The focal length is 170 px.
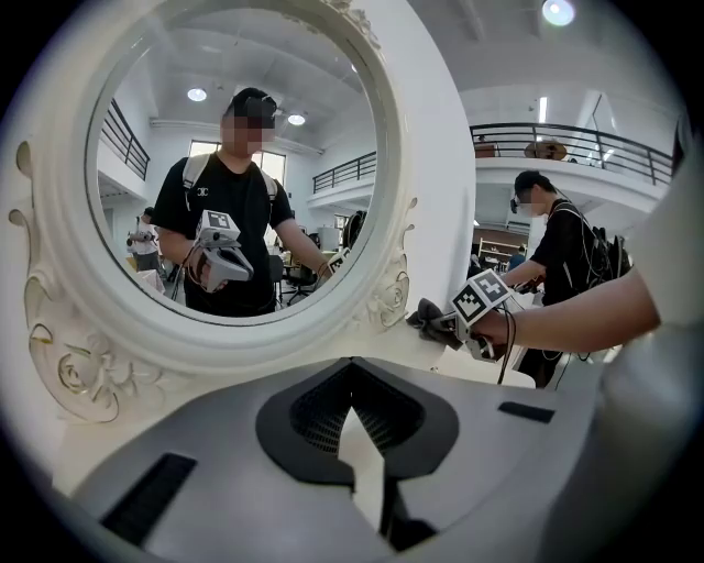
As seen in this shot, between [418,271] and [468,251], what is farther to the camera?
[468,251]

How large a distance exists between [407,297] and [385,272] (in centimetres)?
12.9

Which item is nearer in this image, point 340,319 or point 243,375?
point 243,375

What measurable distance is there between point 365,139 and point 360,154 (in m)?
0.503

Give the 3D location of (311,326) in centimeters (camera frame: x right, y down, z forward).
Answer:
(-5.6, 6.5, 22.7)

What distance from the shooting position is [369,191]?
4.552 metres

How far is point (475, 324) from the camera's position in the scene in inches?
10.37

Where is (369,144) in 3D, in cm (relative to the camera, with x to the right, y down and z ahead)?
(53.0, -405.7, 415.1)

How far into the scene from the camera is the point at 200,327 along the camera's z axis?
139 mm

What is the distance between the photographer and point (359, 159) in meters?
4.524

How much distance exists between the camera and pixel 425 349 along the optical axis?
37.7cm

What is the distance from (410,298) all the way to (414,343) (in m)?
0.117

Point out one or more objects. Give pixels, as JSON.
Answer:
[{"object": "oval mirror", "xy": [221, 188]}]

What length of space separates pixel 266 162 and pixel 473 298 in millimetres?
6735

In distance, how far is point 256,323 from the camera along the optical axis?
0.654ft

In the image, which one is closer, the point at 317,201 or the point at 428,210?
the point at 428,210

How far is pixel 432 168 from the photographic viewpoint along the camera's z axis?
0.389m

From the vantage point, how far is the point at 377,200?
314 millimetres
